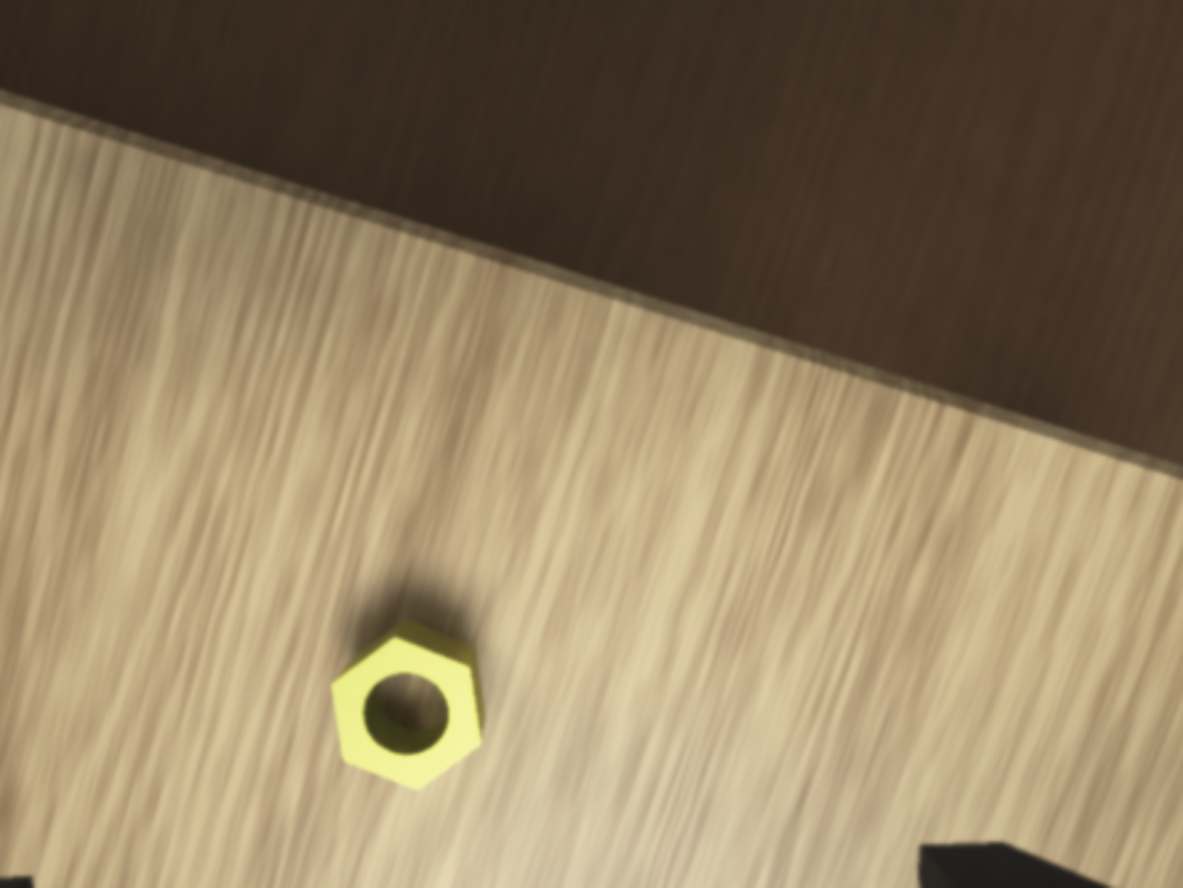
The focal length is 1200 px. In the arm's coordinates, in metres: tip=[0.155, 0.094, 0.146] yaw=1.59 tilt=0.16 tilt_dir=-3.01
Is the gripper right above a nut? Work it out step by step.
Nut: pixel (392, 739)
Spot straight below the gripper: (528, 648)
Error right in the picture ≈ -0.020 m
Error up in the picture ≈ -0.012 m
Picture right, in the arm's axes = (cos(yaw), sin(yaw)) = (cos(1.59), sin(1.59)) = (-0.019, 1.000)
Picture up, in the arm's axes = (-sin(yaw), cos(yaw)) = (-1.000, -0.019)
Move = error right * picture right + error up * picture up = -0.020 * (-0.019, 1.000) + (-0.012) * (-1.000, -0.019) = (0.012, -0.020) m
New position = tip + move = (0.155, 0.094) + (0.012, -0.020) = (0.167, 0.074) m
Distance to move = sqrt(0.012^2 + (-0.020)^2) = 0.023 m
Lined up (within 0.02 m)? 0.023 >= 0.02, so no
